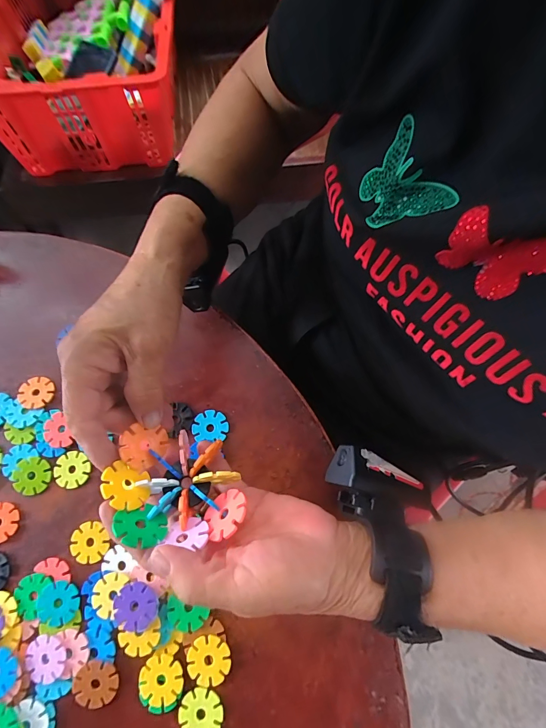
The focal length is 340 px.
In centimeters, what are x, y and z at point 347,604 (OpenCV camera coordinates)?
(4.0, 13.3, 18.2)

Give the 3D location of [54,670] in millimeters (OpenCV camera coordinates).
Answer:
(-161, 228, 236)

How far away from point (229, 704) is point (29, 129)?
815mm

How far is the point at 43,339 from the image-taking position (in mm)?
332

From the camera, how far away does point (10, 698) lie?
229 mm

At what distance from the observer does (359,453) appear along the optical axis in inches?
9.25

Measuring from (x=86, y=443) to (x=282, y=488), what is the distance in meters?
0.158

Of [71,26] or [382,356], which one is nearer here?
[382,356]

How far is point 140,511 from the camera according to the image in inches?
8.09

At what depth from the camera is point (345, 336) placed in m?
0.325

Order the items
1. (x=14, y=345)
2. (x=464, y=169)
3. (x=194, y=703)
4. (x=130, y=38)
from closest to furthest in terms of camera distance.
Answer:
1. (x=464, y=169)
2. (x=194, y=703)
3. (x=14, y=345)
4. (x=130, y=38)

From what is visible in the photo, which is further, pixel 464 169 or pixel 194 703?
pixel 194 703

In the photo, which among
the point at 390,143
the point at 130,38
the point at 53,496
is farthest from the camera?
the point at 130,38

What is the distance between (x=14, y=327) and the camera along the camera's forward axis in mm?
341

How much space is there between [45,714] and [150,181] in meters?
0.727

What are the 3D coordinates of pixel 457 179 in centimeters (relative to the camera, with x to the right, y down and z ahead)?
(9.3, -9.2, 18.2)

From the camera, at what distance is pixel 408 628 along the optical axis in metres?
0.172

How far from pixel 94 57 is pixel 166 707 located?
90.7 centimetres

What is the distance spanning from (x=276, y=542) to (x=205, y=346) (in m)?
0.192

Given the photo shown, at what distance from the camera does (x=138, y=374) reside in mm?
203

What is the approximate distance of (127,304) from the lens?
0.205 metres

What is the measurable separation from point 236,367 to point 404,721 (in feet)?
0.964

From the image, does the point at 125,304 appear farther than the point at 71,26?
No
